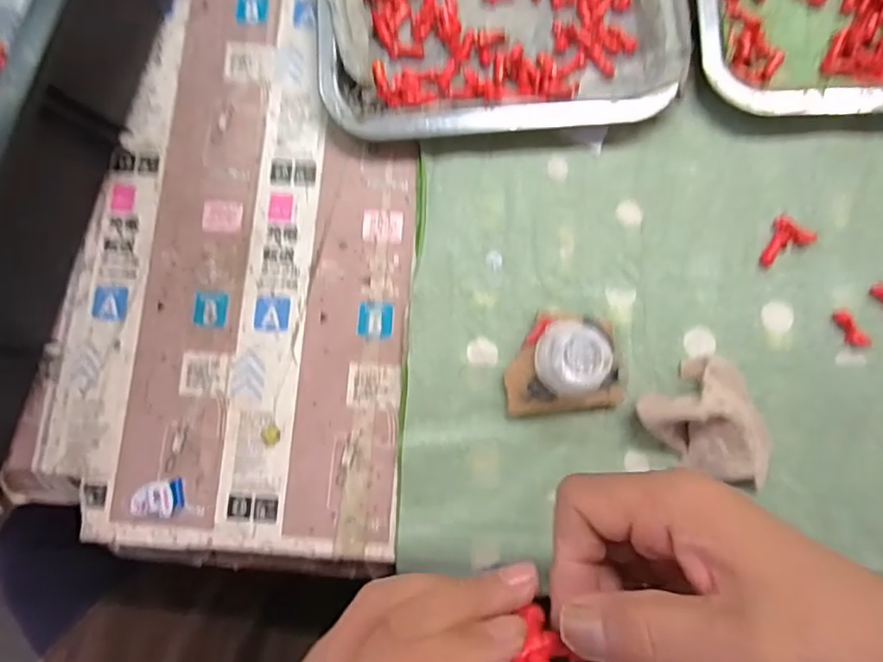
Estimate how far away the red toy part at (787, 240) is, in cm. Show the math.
Endpoints: (757, 263), (815, 232)
True size ≈ 3.8 cm
Size in pixels = √((815 − 757)² + (263 − 232)²) = 66 px
Focal length ≈ 590 px
Distance from the camera = focal length × true size / size in pixels = 590 × 3.8 / 66 = 34.0 cm
